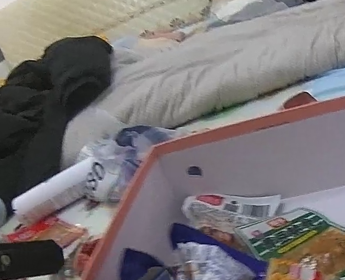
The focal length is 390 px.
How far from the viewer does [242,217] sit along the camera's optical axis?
44.1 centimetres

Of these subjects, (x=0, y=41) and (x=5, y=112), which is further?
(x=0, y=41)

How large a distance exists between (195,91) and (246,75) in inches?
4.30

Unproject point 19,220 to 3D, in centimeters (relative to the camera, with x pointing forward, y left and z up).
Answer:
(68.5, 29.7, -14.1)

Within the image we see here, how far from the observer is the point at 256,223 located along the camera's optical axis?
0.406 m

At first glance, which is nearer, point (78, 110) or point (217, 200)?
point (217, 200)

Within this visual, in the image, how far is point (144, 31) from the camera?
1.991 metres

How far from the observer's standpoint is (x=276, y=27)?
0.983m

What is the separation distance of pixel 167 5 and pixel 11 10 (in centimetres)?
90.0

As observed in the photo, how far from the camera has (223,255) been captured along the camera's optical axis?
33.9 cm

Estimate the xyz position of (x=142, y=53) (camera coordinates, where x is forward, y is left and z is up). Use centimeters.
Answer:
(114.8, 9.8, 26.0)

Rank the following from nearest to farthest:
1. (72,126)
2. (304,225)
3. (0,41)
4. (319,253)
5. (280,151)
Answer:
(319,253)
(304,225)
(280,151)
(72,126)
(0,41)

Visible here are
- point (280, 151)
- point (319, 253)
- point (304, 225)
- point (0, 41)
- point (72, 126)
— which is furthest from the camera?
point (0, 41)

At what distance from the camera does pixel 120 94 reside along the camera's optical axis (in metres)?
0.870

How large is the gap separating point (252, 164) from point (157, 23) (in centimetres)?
166.1

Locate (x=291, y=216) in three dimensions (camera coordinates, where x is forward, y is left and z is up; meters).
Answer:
(0.413, -0.132, -0.085)

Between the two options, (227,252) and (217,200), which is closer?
(227,252)

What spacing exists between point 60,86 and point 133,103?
0.637ft

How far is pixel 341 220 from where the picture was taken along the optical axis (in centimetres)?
38.6

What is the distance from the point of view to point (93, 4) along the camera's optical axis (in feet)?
6.403

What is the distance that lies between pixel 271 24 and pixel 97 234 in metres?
0.757

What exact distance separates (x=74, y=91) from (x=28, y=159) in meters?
0.178

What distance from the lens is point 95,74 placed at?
87.1 centimetres
